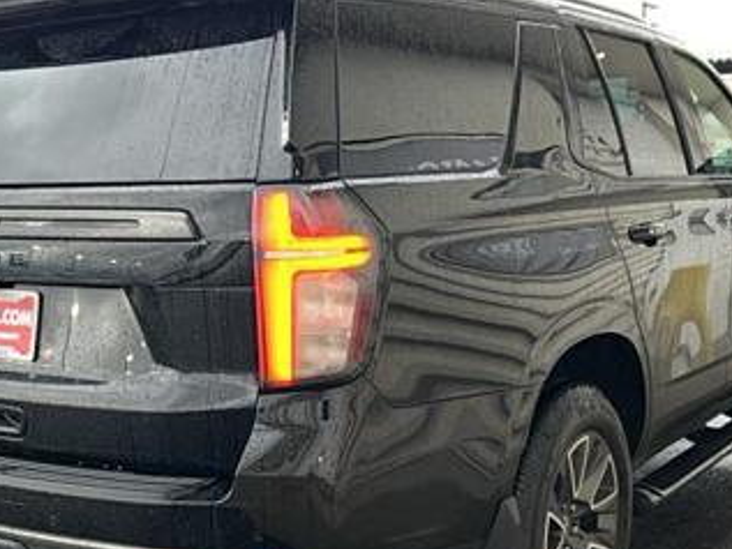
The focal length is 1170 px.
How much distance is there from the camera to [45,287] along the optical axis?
2706 mm

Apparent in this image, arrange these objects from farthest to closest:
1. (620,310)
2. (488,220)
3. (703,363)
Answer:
(703,363) > (620,310) > (488,220)

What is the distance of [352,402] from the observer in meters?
2.51

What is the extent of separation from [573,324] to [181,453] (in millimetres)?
1238

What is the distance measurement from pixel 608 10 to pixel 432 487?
2.20 metres

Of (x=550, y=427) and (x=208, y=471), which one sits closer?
(x=208, y=471)

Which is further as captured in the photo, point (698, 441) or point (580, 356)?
point (698, 441)

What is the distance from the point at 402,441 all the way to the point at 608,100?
1.71 metres

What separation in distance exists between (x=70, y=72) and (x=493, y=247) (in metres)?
1.13

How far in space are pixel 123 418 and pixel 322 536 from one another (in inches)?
20.4

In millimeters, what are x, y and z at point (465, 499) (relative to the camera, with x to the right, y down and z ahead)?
(241, 547, 2831)

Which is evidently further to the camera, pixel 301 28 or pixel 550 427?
pixel 550 427

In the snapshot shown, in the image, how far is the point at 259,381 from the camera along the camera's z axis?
247 centimetres

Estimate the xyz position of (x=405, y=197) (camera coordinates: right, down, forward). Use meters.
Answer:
(0.09, -0.18, 2.71)

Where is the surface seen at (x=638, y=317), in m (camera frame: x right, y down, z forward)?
(0.85, 0.14, 3.68)

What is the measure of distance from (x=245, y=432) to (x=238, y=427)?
2 centimetres

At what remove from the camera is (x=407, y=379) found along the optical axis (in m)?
2.63

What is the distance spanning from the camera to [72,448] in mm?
2673

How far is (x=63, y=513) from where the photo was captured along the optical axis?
8.56ft

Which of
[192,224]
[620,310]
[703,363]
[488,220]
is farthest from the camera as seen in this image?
[703,363]

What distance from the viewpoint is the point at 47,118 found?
113 inches

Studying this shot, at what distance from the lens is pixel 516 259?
306cm

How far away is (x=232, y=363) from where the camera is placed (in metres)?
2.50
